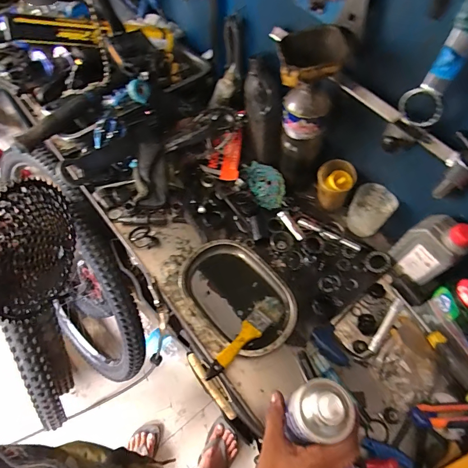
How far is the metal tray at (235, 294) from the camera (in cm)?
61.0
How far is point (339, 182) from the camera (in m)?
0.64
